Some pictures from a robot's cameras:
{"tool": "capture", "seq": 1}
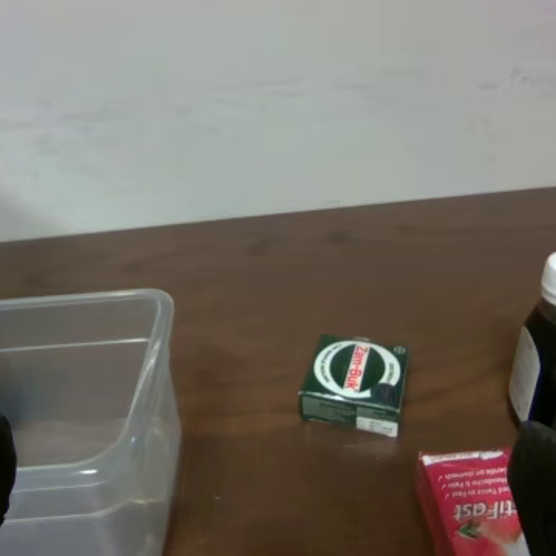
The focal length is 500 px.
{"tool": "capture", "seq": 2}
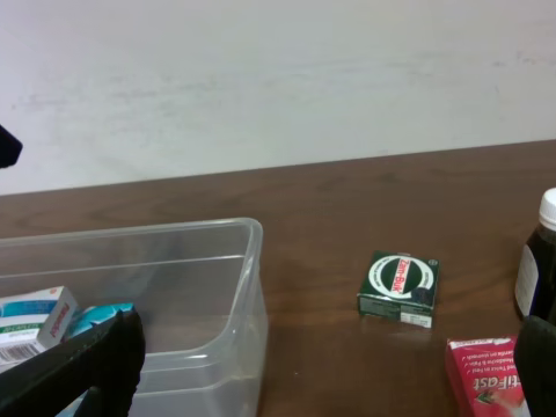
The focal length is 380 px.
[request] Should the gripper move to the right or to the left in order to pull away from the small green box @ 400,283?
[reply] Left
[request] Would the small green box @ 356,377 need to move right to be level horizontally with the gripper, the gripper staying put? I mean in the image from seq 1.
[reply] No
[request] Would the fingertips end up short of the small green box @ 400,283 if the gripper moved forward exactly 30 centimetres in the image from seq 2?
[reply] No
